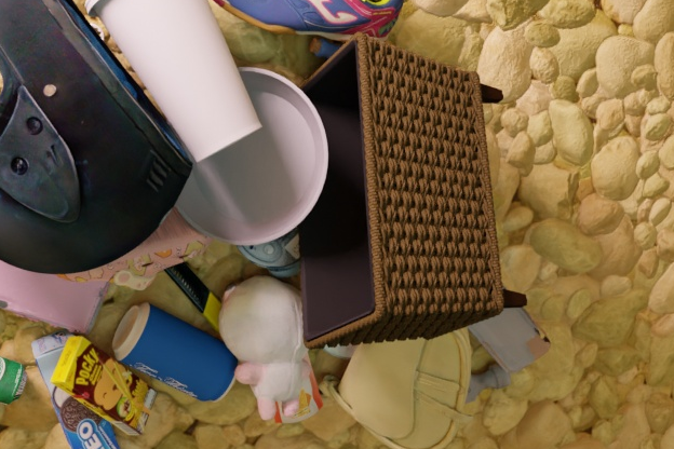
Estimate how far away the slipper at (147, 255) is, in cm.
116.2
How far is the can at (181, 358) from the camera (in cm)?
122.5
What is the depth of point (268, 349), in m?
1.18
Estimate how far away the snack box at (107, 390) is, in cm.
118.7
